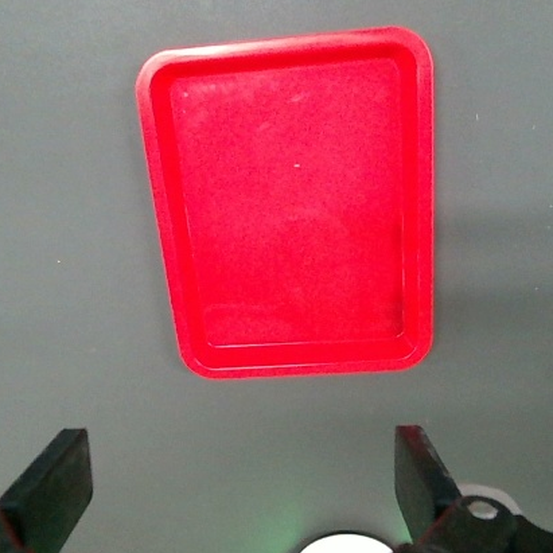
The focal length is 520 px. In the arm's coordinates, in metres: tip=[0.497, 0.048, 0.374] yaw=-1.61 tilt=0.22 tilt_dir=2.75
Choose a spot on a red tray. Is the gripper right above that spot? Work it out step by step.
Red tray: pixel (293, 203)
Spot straight below the gripper: (295, 216)
Gap right in the image ≈ -0.002 m
Gap up in the image ≈ 0.013 m
Image right, in the arm's axes = (cos(yaw), sin(yaw)) = (cos(-1.61), sin(-1.61)) = (-0.039, -0.999)
Image up, in the arm's axes = (-sin(yaw), cos(yaw)) = (0.999, -0.039)
Move = gap right * image right + gap up * image up = -0.002 * (-0.039, -0.999) + 0.013 * (0.999, -0.039) = (0.013, 0.001) m
New position = tip + move = (0.497, 0.048) + (0.013, 0.001) = (0.510, 0.049) m
Distance to move = sqrt(0.013^2 + 0.001^2) = 0.013 m
Lined up (within 0.02 m)? 0.013 < 0.02, so yes
